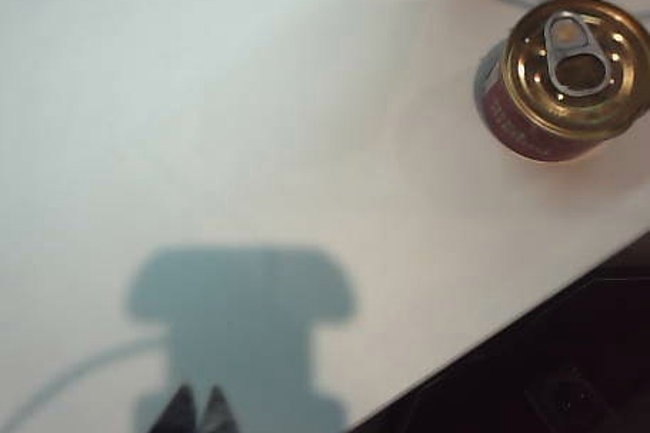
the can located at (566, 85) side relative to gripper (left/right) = right
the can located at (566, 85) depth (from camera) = 228 millimetres
